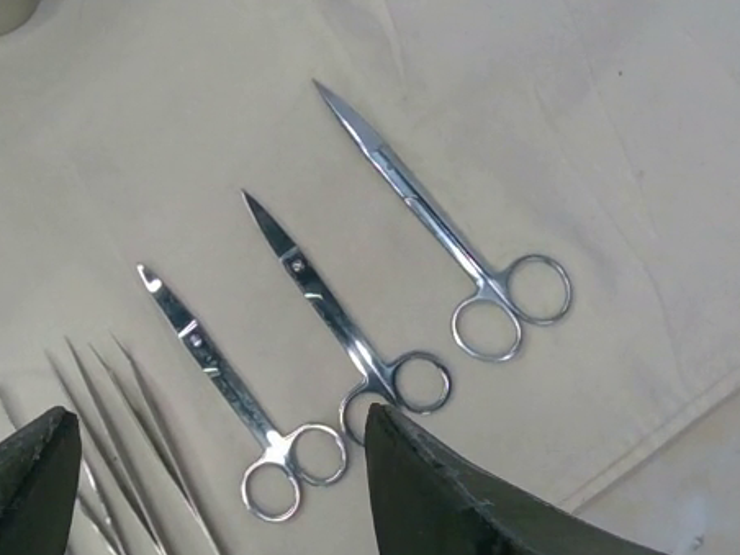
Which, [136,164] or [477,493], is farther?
[136,164]

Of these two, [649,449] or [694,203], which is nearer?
[649,449]

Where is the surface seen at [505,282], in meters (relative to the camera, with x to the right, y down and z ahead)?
(0.058, 0.003, 0.331)

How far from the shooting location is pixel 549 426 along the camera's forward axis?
0.317m

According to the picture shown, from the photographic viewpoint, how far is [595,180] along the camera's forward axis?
342mm

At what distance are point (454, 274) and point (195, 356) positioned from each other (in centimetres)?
12.4

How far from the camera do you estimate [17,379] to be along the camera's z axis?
31.8 centimetres

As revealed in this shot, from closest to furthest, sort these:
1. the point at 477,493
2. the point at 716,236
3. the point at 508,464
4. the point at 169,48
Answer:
the point at 477,493 → the point at 508,464 → the point at 716,236 → the point at 169,48

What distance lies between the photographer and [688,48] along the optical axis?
0.356 m

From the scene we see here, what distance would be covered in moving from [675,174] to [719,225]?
1.13 inches

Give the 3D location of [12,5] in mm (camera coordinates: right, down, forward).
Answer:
(-185, -143, 349)

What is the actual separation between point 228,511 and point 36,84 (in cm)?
24.1

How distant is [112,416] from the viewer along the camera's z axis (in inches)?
12.41

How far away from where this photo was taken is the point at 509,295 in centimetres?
33.0

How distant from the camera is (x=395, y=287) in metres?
0.331

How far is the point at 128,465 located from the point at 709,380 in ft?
0.836

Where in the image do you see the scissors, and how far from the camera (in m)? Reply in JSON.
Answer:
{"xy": [334, 310], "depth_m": 0.328}

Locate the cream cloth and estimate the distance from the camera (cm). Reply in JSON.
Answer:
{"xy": [613, 89], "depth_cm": 35.2}

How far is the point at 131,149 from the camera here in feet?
1.135
